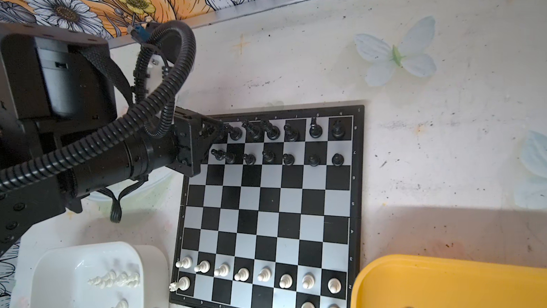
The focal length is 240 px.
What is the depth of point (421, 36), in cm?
32.9
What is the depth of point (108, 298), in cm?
43.1
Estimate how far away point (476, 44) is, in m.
0.307
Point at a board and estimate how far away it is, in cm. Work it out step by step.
Position in the image: (274, 215)
Endpoints: (181, 202), (360, 224)
Apparent span = √((360 − 181)² + (224 − 202)²) = 180 px
True span ≈ 27.8 cm
Depth = focal length × true span ÷ apparent span = 240 × 27.8 ÷ 180 = 37.1 cm
